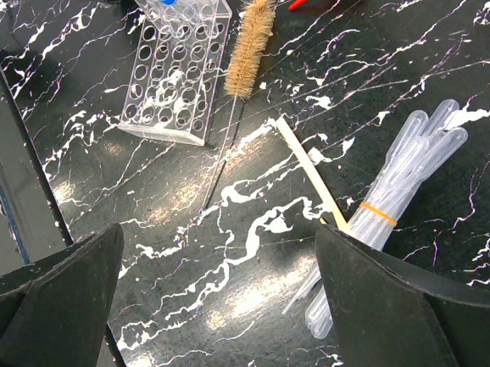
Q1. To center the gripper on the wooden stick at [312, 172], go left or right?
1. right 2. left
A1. 1

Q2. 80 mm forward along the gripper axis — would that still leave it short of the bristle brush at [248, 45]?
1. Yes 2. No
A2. 1

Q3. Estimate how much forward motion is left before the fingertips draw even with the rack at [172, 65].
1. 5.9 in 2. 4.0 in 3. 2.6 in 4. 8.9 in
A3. 4

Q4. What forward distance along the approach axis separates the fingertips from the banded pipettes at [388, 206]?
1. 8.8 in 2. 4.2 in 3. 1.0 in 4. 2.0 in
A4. 4

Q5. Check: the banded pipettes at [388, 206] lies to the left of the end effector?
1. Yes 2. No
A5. 2

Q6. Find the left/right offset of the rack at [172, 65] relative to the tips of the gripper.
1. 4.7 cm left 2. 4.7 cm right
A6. 1

